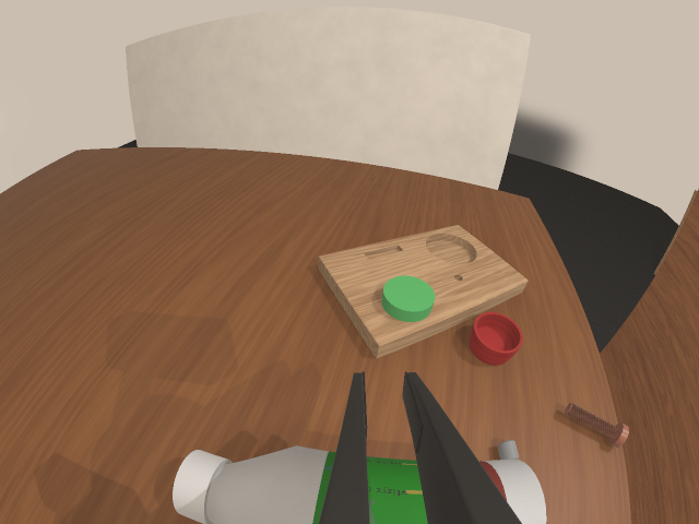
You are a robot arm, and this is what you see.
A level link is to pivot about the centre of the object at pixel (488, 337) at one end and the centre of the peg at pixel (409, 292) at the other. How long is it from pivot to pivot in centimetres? About 6 centimetres
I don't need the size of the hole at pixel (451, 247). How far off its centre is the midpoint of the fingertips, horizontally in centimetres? About 18 centimetres
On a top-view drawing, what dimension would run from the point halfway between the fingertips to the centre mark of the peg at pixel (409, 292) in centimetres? About 10 centimetres
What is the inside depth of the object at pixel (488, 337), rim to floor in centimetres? About 1 centimetre
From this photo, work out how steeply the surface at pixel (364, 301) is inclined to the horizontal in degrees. About 0°
